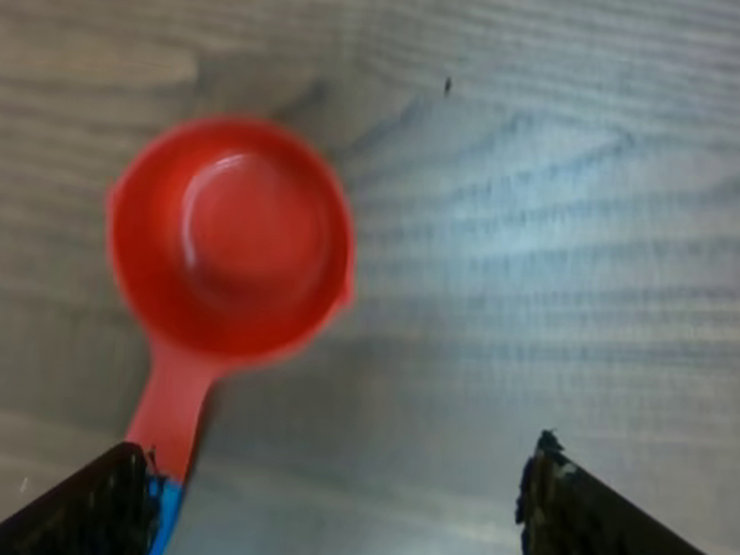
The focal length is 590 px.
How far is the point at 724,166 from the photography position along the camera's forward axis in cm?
17.6

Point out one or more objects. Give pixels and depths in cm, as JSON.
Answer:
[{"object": "red scoop", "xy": [232, 241], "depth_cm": 17.2}]

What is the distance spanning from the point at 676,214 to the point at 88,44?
184 millimetres

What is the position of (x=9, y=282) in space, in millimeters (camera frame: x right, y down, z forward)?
(-114, 2, 179)

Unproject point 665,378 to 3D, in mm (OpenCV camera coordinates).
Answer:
(90, 31, 181)

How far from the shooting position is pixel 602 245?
0.178m

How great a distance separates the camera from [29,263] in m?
0.178

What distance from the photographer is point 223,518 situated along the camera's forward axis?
0.185m

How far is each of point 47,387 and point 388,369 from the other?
109mm

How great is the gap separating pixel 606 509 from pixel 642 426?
12.3 cm

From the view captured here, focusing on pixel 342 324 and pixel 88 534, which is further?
pixel 342 324

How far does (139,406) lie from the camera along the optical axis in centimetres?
16.7

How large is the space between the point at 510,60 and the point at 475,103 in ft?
0.053

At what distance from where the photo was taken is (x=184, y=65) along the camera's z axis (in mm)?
173

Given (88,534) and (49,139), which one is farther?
(49,139)

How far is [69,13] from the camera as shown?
0.171 m

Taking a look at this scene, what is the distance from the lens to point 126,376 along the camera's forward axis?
181 millimetres

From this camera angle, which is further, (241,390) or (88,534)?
(241,390)
